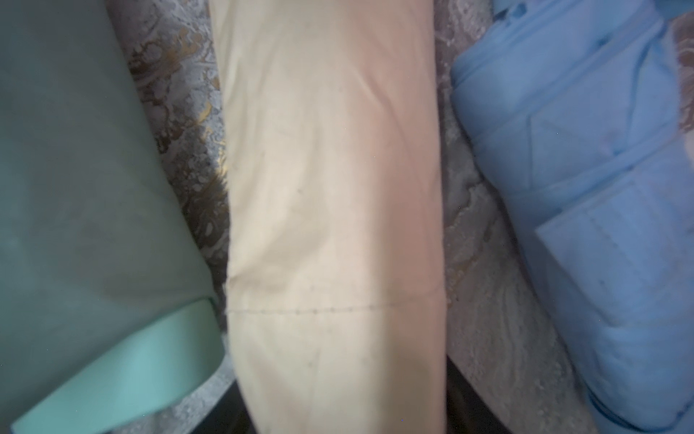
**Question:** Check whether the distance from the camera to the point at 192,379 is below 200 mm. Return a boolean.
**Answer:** True

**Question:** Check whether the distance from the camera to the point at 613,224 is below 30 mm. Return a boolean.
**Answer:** False

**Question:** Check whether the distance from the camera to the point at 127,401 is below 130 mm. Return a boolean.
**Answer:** True

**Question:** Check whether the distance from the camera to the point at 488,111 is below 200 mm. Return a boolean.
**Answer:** True

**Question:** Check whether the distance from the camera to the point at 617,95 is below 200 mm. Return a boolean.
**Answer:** True

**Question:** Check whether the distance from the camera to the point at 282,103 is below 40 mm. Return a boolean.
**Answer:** False

